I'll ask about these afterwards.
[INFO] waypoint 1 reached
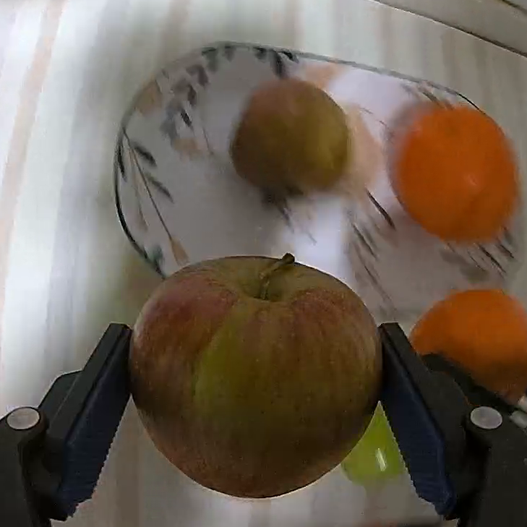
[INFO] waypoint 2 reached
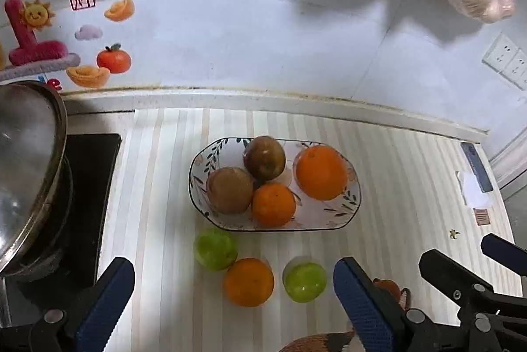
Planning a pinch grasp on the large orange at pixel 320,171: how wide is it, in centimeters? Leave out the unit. 9
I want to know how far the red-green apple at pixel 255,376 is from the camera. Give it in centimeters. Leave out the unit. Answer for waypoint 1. 8
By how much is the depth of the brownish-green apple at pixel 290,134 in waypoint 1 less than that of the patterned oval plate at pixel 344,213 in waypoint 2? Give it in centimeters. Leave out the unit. 19
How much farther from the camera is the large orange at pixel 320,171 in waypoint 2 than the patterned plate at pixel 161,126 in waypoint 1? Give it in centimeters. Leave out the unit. 12
